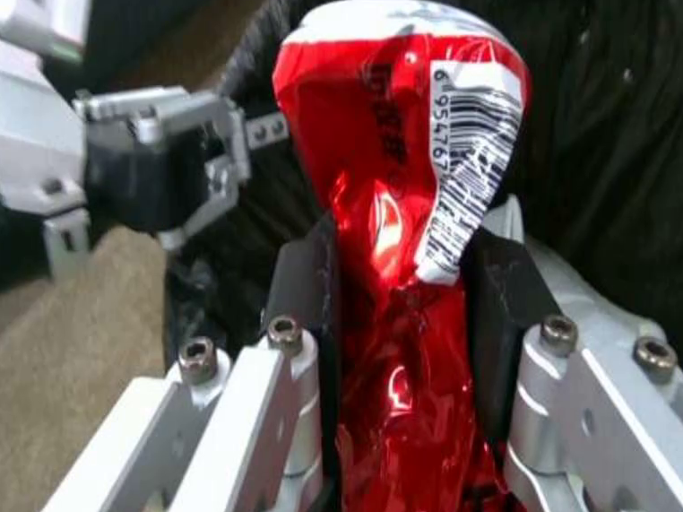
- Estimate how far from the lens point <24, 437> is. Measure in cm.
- Approx. 67.9 cm
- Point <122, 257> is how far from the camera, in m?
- Approx. 0.810 m
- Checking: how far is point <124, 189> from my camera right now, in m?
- Approx. 0.165 m
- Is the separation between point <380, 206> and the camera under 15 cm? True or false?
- True
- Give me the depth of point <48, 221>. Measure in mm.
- Approx. 155 mm
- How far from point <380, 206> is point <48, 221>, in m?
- Approx. 0.120 m
